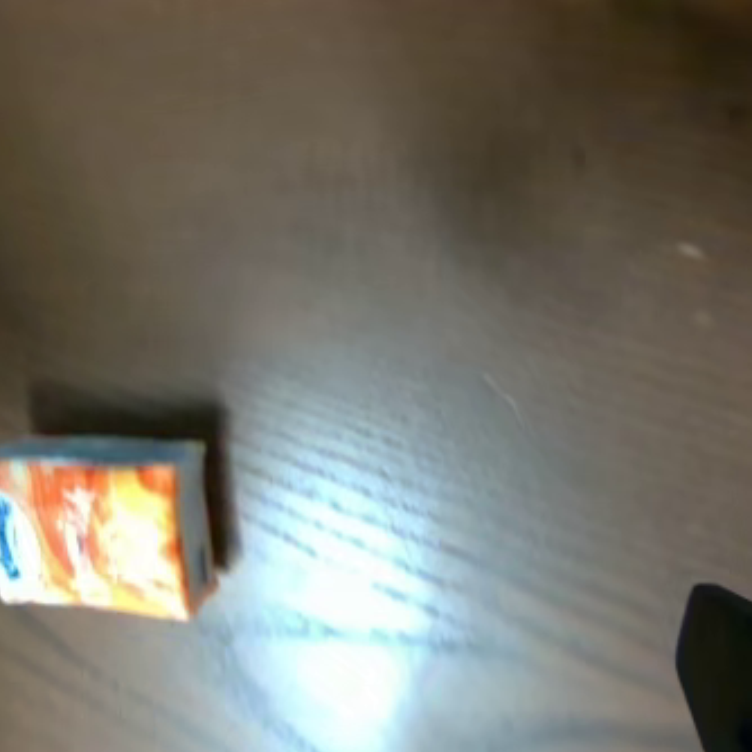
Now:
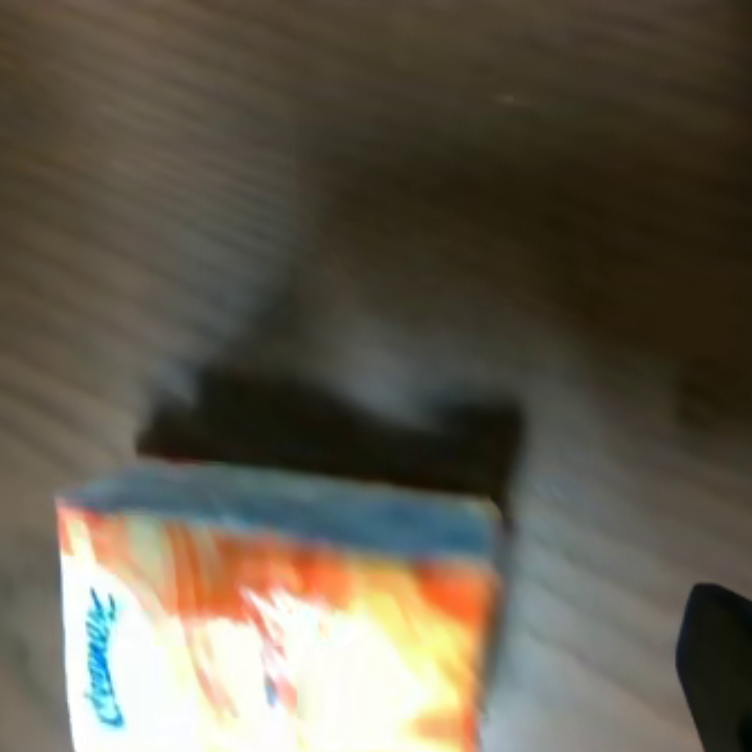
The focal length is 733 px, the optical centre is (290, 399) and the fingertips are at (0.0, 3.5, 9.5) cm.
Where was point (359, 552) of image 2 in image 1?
[114, 466]
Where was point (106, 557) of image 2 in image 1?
[1, 482]
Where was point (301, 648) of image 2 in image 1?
[92, 519]
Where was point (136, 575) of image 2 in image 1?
[15, 490]
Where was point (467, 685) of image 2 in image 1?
[170, 530]
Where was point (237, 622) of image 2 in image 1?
[62, 508]
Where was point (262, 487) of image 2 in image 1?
[82, 442]
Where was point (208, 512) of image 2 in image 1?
[49, 454]
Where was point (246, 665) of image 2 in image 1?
[69, 531]
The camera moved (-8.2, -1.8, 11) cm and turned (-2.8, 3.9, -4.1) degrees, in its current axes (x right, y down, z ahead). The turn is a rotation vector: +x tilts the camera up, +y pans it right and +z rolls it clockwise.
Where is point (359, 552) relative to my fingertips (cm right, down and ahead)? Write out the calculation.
In image 1: (114, 466)
Lens distortion: small
With the camera's turn undone = (114, 466) rotated by (2.8, -3.9, 4.1) degrees = (58, 416)
Shift in x = 58 - 359 = -301 px
Pixels from centre = 58 - 290 = -232 px
Depth = (focal length × move right - pixels from centre × move ahead) / shift = (733 × (-8.2) - (-232) × 11) / (-301) = (-6010.6 - (-2552)) / (-301) = -3458.6 / (-301) = 11.5 cm
Right of the camera = (x - centre x) × depth / focal length = (359 - 290) × 11.5 / 733 = 1.1 cm
Down from the camera = (y - centre y) × depth / focal length = (552 - 399) × 11.5 / 733 = 2.4 cm
Offset = (right, down, depth) - fingertips = (1.1, 2.4, 11.5) - (0.0, 3.5, 9.5) = (1.1, -1.1, 2.0) cm
Would closing now pinch that exact spot? no
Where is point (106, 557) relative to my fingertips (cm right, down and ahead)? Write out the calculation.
In image 1: (1, 482)
Lens distortion: small
With the camera's turn undone = (1, 482) rotated by (2.8, -3.9, 4.1) degrees = (-61, 425)
Shift in x = -61 - 106 = -167 px
Pixels from centre = -61 - 290 = -351 px
Depth = (focal length × move right - pixels from centre × move ahead) / shift = (733 × (-8.2) - (-351) × 11) / (-167) = (-6010.6 - (-3861)) / (-167) = -2149.6 / (-167) = 12.9 cm
Right of the camera = (x - centre x) × depth / focal length = (106 - 290) × 12.9 / 733 = -3.2 cm
Down from the camera = (y - centre y) × depth / focal length = (557 - 399) × 12.9 / 733 = 2.8 cm
Offset = (right, down, depth) - fingertips = (-3.2, 2.8, 12.9) - (0.0, 3.5, 9.5) = (-3.2, -0.7, 3.4) cm
Would closing now pinch that exact spot? no
